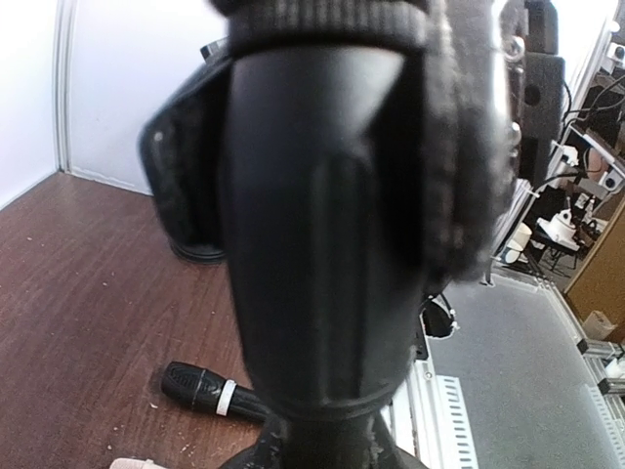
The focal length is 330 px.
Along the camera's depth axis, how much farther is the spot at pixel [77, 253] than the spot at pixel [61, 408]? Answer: Approximately 173 mm.
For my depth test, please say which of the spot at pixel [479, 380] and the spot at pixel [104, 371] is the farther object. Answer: The spot at pixel [479, 380].
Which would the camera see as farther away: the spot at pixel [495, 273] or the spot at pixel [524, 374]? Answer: The spot at pixel [495, 273].
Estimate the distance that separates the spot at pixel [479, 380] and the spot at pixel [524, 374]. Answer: Approximately 114 mm.
